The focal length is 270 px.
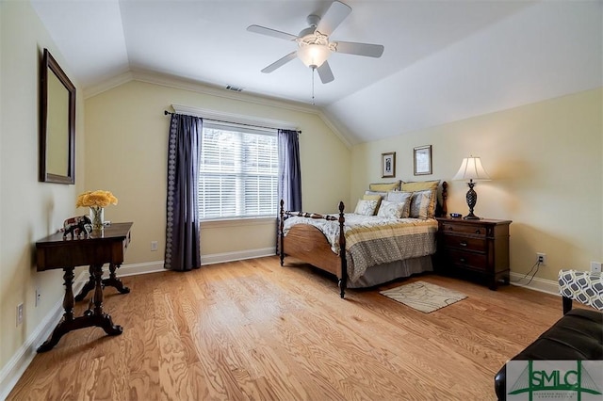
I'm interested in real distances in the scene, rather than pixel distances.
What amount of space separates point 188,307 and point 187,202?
1.62 m

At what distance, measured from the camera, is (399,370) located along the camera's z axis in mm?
1668

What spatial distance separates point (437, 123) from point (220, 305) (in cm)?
379

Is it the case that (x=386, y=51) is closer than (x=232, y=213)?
Yes

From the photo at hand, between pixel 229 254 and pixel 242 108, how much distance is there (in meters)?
2.32

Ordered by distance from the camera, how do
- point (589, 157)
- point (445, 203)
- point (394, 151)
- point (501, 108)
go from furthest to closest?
1. point (394, 151)
2. point (445, 203)
3. point (501, 108)
4. point (589, 157)

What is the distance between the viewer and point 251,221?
4434 mm

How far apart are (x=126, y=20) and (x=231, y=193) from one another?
8.00 feet

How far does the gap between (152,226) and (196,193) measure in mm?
717

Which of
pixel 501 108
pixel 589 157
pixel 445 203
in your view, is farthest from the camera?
pixel 445 203

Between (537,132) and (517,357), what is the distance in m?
3.01

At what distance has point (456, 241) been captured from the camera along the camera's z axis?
3.40m

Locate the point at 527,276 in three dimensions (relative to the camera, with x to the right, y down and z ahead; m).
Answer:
(2.60, 0.87, 3.13)

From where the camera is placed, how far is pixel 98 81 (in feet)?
10.6

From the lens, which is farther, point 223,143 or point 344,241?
point 223,143

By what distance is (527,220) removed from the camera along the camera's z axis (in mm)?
3156

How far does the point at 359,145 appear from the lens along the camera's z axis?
212 inches

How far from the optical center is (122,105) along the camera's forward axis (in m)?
3.51

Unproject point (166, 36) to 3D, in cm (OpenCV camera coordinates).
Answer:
(-135, -164, 272)

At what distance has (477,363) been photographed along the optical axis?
1.71m

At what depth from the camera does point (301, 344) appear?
6.40ft

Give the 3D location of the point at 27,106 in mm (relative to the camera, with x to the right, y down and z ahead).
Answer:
(-1774, -608, 1767)

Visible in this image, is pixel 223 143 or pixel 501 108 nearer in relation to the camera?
pixel 501 108
